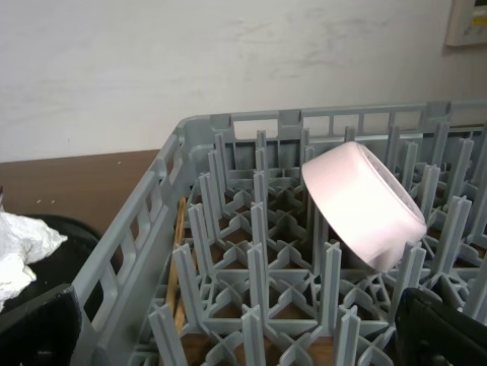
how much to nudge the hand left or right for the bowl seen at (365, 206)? right by 10.2 cm
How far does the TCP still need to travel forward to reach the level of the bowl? around 15.4 cm
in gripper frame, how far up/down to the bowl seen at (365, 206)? down by 5.3 cm
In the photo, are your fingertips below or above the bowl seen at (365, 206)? below
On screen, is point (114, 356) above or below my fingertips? below
